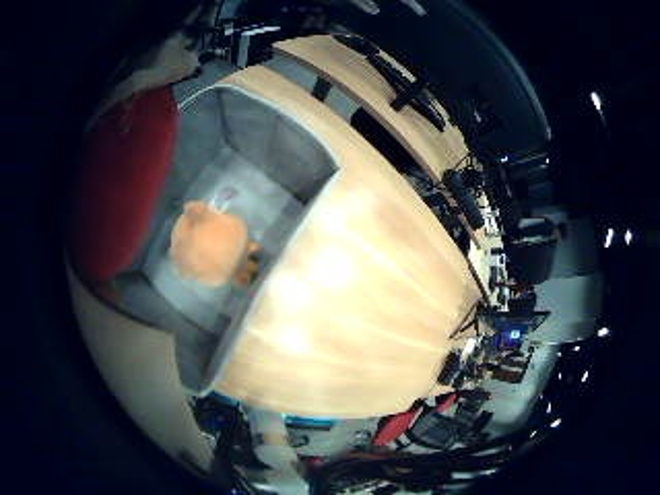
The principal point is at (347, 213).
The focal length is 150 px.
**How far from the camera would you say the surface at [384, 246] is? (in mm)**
391

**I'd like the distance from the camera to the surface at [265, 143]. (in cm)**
20.1

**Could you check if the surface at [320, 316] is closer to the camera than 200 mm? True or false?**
false

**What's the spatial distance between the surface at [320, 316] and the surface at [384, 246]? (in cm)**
22.7

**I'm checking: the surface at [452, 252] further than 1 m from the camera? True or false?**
false

